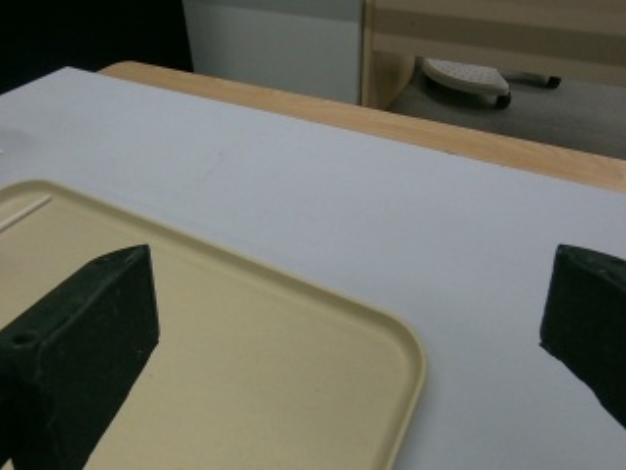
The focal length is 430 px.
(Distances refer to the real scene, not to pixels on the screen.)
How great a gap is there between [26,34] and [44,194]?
37.27 inches

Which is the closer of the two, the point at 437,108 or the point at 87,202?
the point at 87,202

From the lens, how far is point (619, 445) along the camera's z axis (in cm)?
20.7

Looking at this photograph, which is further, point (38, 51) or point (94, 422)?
point (38, 51)

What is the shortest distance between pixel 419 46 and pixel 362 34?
186mm

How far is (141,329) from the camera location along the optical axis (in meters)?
0.083

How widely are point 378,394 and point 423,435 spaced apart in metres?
0.029

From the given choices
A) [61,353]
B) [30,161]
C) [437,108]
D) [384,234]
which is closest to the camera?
[61,353]

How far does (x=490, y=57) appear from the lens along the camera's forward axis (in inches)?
49.00

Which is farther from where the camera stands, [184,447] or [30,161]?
[30,161]

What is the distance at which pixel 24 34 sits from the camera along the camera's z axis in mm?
1039

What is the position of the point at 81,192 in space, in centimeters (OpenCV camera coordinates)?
(-19.5, -3.5, 35.5)

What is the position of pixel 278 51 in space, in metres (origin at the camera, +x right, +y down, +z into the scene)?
(-0.120, -0.646, 1.496)

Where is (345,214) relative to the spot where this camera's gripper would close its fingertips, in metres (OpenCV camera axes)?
(0.018, -0.023, 0.230)

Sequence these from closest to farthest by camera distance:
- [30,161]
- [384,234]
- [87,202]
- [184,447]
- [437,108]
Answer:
[184,447] → [384,234] → [87,202] → [30,161] → [437,108]

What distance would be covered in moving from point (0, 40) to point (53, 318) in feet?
4.158

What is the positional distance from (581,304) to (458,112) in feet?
5.679

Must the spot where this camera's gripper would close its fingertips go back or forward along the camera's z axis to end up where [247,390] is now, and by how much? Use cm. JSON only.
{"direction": "forward", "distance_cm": 11.8}

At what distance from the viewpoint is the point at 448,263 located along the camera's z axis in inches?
11.79

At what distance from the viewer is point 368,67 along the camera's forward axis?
1.415m

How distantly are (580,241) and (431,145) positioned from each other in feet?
0.596

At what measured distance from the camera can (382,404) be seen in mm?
223

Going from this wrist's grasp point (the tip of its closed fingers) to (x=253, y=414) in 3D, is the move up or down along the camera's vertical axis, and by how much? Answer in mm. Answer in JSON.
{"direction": "down", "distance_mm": 87}

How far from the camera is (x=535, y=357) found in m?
0.243

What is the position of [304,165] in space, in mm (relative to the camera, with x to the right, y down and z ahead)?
(-8, -65, 397)

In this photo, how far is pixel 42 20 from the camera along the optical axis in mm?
1063

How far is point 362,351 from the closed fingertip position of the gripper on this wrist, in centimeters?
14.9
